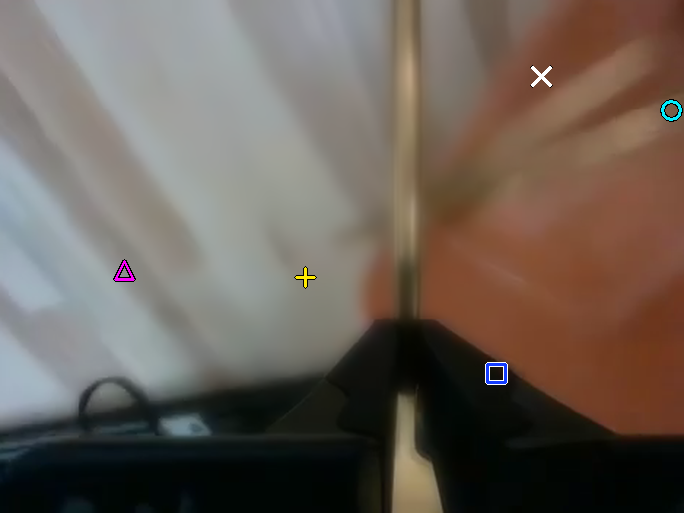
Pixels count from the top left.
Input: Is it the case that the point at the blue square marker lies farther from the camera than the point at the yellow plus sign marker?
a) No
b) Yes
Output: a)
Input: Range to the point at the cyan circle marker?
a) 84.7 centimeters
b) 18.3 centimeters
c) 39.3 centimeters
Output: b)
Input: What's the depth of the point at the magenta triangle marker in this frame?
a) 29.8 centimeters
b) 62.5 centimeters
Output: a)
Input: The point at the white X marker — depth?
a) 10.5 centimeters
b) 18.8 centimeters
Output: b)
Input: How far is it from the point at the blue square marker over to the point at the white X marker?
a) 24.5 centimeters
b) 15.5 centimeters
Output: b)
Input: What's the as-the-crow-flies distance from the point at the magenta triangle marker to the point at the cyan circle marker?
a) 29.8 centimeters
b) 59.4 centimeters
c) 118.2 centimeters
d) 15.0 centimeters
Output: a)
